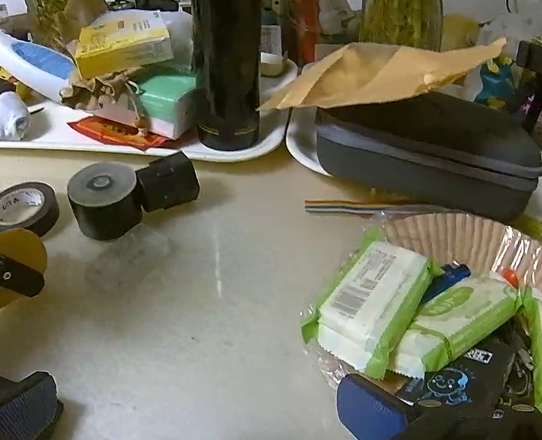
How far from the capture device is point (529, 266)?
31.0cm

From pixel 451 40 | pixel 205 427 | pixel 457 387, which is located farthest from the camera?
pixel 451 40

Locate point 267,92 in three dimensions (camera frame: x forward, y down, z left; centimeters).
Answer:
(53.6, -16.3, 0.1)

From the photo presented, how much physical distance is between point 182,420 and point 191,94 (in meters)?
0.313

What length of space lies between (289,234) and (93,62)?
0.260 meters

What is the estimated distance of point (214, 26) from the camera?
357mm

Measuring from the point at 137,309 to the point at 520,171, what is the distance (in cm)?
31.6

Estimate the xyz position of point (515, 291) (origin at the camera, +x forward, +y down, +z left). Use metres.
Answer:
(0.239, 0.039, -0.157)

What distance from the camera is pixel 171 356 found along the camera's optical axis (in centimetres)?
26.1

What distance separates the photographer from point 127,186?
327mm

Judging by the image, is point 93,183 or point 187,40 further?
point 187,40

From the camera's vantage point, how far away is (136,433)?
0.218 meters

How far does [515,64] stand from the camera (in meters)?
0.432

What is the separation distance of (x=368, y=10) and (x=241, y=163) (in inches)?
10.42

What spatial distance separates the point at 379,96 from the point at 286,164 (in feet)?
0.531

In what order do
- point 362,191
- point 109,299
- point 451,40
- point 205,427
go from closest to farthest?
point 205,427 → point 109,299 → point 362,191 → point 451,40

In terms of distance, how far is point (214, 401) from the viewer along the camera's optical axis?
240mm

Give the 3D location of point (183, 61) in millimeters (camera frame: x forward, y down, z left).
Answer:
(431, -171, 87)

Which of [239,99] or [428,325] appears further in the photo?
[239,99]

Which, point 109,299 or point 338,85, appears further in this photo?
point 338,85

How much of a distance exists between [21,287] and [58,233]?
10.8 centimetres

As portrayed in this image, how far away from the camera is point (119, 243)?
33.2 centimetres

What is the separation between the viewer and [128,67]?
1.330 feet
